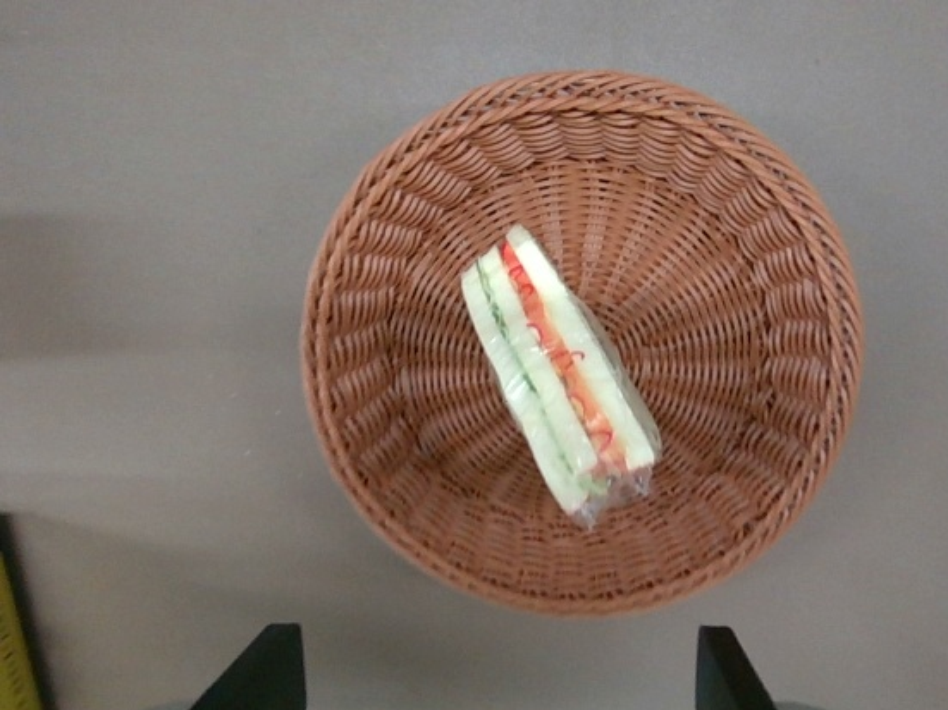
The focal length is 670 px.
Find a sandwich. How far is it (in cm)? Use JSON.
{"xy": [556, 375], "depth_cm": 31.1}
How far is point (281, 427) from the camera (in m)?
0.42
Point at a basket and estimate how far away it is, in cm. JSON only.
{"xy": [757, 310], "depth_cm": 37.6}
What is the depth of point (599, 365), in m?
0.31
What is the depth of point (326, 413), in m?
0.36
